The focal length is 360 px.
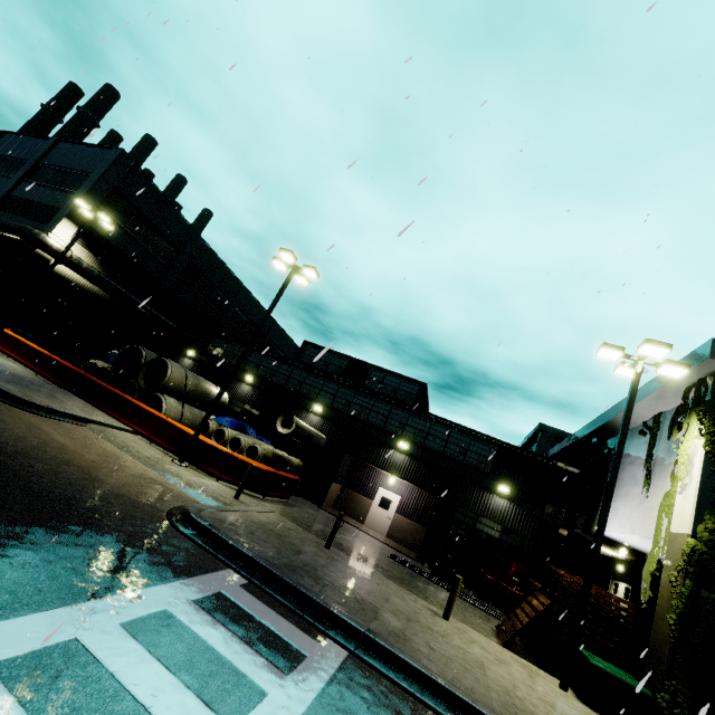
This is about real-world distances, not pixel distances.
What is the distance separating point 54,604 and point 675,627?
13.0 metres

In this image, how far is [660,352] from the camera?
35.9 ft

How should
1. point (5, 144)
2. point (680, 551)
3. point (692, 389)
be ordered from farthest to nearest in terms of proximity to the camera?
1. point (5, 144)
2. point (692, 389)
3. point (680, 551)

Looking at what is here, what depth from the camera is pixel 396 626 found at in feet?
26.1

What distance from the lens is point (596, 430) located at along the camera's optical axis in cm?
1916

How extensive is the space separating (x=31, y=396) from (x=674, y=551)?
21.2 m

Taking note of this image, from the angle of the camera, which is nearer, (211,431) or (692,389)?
(692,389)

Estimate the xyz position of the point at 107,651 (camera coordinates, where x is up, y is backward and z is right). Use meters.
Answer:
(-3.23, -3.92, -2.74)

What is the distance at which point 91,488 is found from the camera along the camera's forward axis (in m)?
8.06

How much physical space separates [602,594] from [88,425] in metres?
18.5

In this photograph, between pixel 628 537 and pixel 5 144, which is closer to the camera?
pixel 628 537

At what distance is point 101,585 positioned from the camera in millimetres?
4949

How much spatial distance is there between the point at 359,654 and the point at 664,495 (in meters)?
12.2

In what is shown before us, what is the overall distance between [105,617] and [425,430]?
62.2 feet

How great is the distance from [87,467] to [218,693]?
759cm

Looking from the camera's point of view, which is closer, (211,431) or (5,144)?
(211,431)

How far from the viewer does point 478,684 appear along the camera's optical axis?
703cm

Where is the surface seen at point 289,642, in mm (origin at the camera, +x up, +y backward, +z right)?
(-4638, -5809, -1098)

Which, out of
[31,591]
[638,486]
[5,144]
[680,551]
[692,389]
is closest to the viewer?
[31,591]

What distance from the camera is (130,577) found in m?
5.48

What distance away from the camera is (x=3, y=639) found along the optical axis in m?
3.47

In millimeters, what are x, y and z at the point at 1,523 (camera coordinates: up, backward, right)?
(-2438, -5254, -5229)

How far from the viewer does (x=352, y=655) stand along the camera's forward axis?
20.9ft
